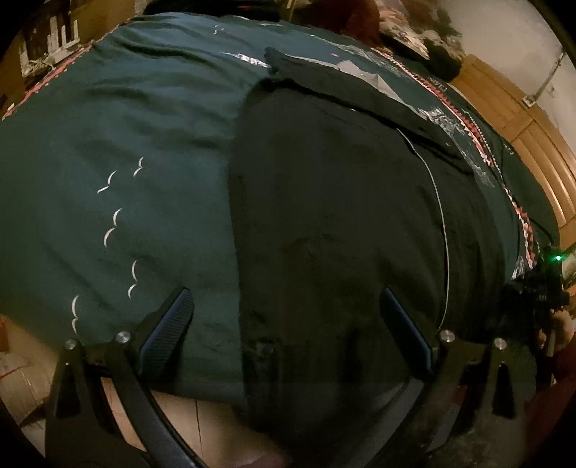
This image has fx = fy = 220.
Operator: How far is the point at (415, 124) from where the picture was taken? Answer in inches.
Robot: about 13.0 inches
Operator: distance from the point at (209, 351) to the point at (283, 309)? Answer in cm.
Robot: about 4.9 centimeters
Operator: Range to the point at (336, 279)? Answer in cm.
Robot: about 14.0 centimeters
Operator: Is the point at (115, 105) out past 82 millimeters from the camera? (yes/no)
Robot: yes
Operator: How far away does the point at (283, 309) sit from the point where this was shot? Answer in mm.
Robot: about 122 millimeters
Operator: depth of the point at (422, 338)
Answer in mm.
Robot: about 66 millimeters
